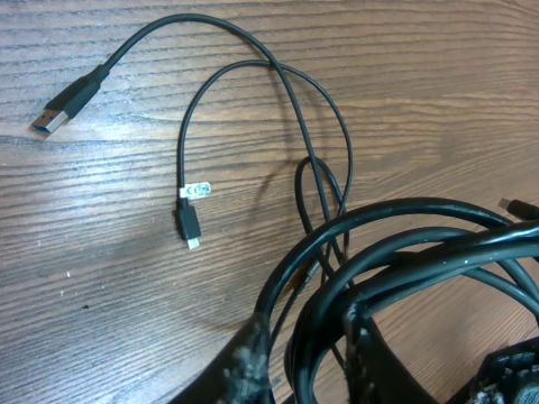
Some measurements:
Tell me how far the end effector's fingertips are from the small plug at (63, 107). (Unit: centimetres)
Approx. 18.6 centimetres
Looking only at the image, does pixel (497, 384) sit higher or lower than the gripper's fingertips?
Lower
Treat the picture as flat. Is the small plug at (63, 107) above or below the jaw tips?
Above
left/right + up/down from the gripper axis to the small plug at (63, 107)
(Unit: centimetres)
Left by 13.3 centimetres, then up by 3.3 centimetres
